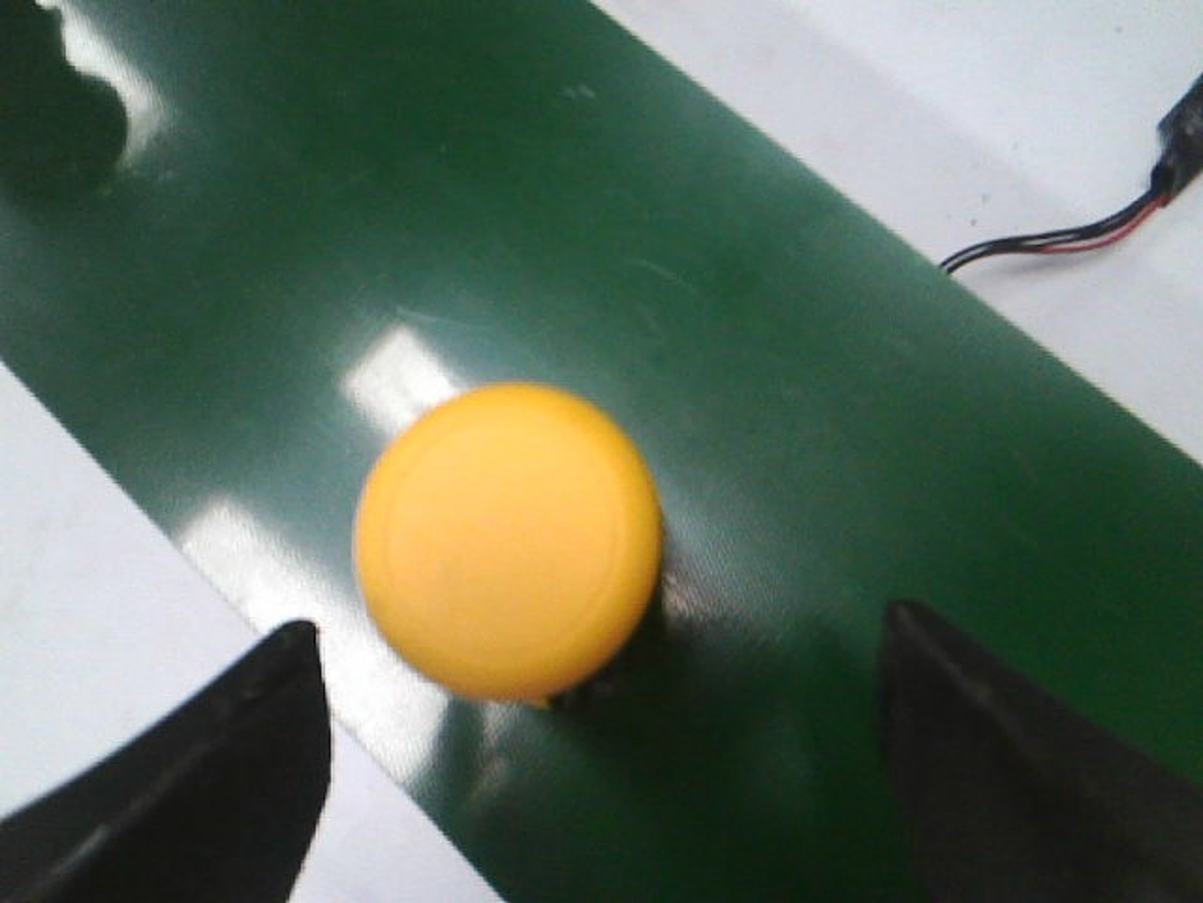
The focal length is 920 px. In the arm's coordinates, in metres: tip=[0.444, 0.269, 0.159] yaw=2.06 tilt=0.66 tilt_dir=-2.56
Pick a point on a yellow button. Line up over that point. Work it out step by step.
Yellow button: at (508, 531)
Spot straight below the gripper: (642, 694)
Gap right in the image ≈ -0.012 m
Gap up in the image ≈ 0.019 m
Image right, in the arm's axes = (cos(yaw), sin(yaw)) = (cos(2.06), sin(2.06)) = (-0.470, 0.883)
Image up, in the arm's axes = (-sin(yaw), cos(yaw)) = (-0.883, -0.470)
Move = gap right · image right + gap up · image up = -0.012 · (-0.470, 0.883) + 0.019 · (-0.883, -0.470) = (-0.011, -0.020) m
Target = tip + move = (0.444, 0.269) + (-0.011, -0.020) = (0.433, 0.249) m
Distance to move = √((-0.011)² + (-0.020)²) = 0.023 m
Lined up before the move (within 0.02 m)? 0.023 ≥ 0.02, so no
